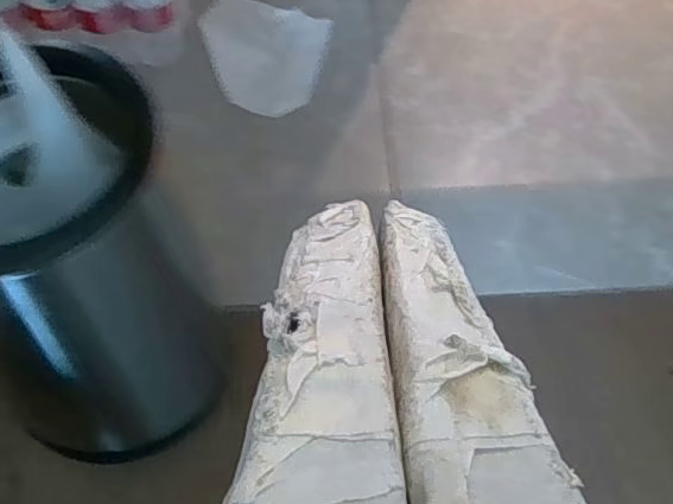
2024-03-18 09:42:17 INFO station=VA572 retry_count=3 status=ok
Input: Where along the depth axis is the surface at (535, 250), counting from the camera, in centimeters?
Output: 87.3 cm
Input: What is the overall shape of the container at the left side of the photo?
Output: The container is cylindrical.
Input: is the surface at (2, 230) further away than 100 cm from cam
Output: no
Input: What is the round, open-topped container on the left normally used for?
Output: Holding rubbish
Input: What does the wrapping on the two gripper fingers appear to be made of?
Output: Off-white tape
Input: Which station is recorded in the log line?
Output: The station recorded in the log line is VA572.
